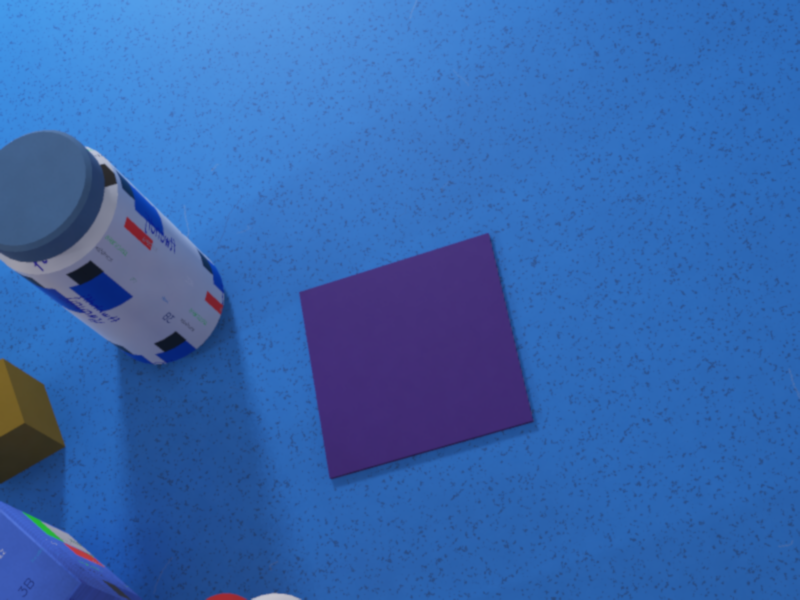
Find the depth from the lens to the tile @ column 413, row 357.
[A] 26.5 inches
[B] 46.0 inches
A
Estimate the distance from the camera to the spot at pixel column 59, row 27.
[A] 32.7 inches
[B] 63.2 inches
A
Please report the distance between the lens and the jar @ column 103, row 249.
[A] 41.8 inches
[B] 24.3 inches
B
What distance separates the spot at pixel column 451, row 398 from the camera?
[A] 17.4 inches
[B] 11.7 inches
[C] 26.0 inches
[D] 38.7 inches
C
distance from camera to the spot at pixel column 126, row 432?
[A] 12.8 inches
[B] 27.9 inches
B
